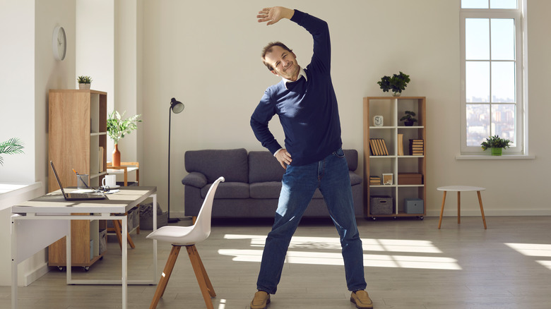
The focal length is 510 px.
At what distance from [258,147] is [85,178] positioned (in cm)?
343

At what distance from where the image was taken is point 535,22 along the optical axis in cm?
682

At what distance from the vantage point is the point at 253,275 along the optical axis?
3.90 metres

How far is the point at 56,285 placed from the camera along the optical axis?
12.0ft

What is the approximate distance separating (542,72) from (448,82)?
1.25m

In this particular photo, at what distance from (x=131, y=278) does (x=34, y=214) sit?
1.21m

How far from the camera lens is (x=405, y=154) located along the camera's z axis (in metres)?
6.74

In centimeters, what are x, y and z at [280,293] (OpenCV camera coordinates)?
(4, 94, 346)

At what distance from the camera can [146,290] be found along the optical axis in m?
3.54

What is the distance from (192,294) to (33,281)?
124 centimetres

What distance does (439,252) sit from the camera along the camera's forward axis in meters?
4.65

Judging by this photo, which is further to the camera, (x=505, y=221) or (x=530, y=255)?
(x=505, y=221)

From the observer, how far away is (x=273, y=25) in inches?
270

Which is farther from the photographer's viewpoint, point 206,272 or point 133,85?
point 133,85

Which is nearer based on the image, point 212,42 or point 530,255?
point 530,255

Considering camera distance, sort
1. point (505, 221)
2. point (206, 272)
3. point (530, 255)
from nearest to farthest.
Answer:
point (206, 272)
point (530, 255)
point (505, 221)

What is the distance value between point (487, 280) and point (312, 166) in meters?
1.72

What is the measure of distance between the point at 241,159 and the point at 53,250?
293 centimetres

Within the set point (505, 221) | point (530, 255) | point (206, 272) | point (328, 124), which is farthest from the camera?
point (505, 221)

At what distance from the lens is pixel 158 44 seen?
681cm

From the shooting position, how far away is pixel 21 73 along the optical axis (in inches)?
148

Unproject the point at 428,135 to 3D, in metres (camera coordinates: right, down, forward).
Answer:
(2.05, -0.25, 6.88)

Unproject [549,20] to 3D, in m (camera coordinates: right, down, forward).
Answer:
(3.65, -1.79, 6.82)
